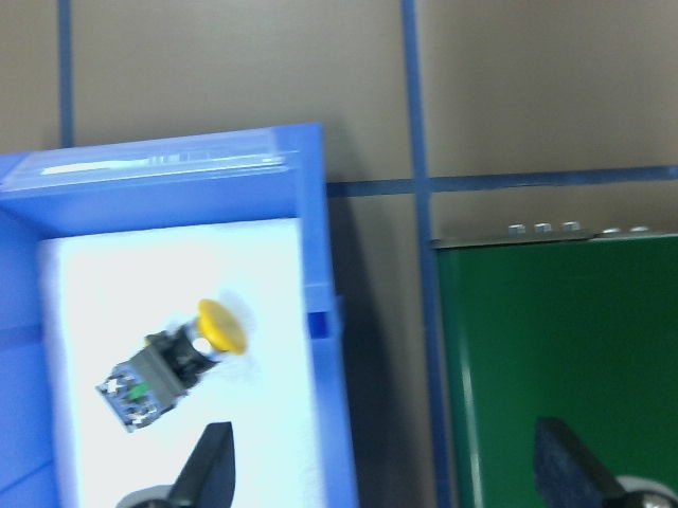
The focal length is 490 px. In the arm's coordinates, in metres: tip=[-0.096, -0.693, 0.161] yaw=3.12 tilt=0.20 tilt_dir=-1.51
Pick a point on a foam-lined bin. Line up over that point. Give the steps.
Foam-lined bin: pixel (234, 180)
Going straight down, the gripper lands at: (368, 366)
Error right in the picture ~ -0.071 m
Error up in the picture ~ 0.108 m
Picture right, in the arm's axes = (cos(yaw), sin(yaw)) = (cos(3.12), sin(3.12)) = (-1.000, 0.022)
Picture up, in the arm's axes = (-sin(yaw), cos(yaw)) = (-0.022, -1.000)
Move = error right * picture right + error up * picture up = -0.071 * (-1.000, 0.022) + 0.108 * (-0.022, -1.000) = (0.069, -0.110) m
New position = tip + move = (-0.096, -0.693) + (0.069, -0.110) = (-0.027, -0.803) m
Length of the move = sqrt(0.069**2 + (-0.110)**2) = 0.130 m
Lined up already (within 0.02 m)? 0.130 >= 0.02, so no
